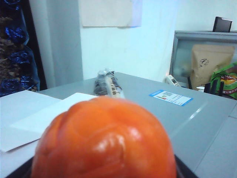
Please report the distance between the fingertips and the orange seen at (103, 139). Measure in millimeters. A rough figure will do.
roughly 36mm
